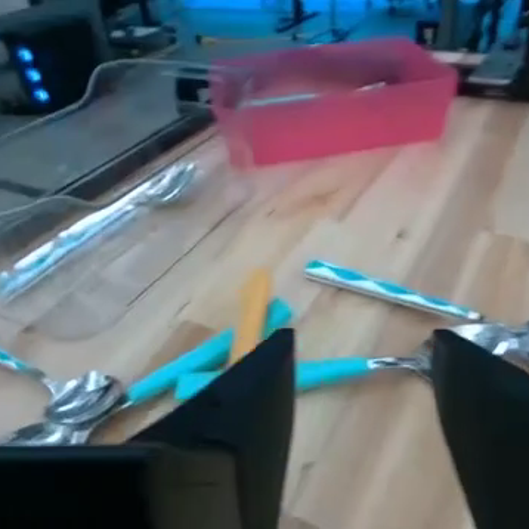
(1) how to center the jaws on the spoon at [80, 395]? left or right, up or down, how much
Solution: left 146mm / down 104mm
(2) Tell me how much farther the gripper must advance to line up with the spoon at [80, 395].
Solution: 131mm
